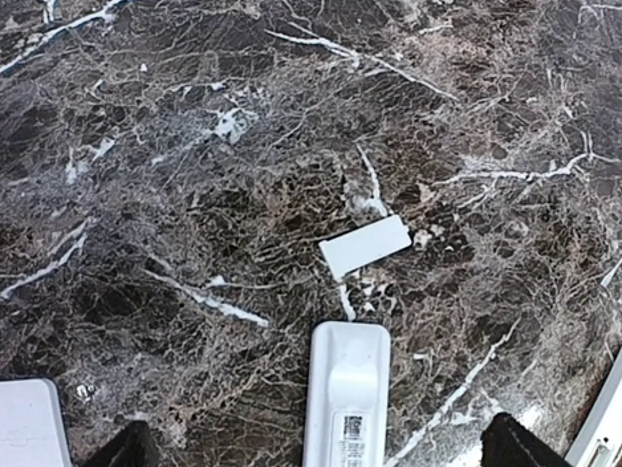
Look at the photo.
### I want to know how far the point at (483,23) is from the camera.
39.9 centimeters

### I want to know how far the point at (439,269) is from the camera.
31.3 centimeters

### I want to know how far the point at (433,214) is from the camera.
32.5 centimeters

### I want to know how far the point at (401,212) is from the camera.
32.0 centimeters

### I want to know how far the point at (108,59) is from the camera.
31.2 centimeters

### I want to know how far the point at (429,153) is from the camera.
33.9 centimeters

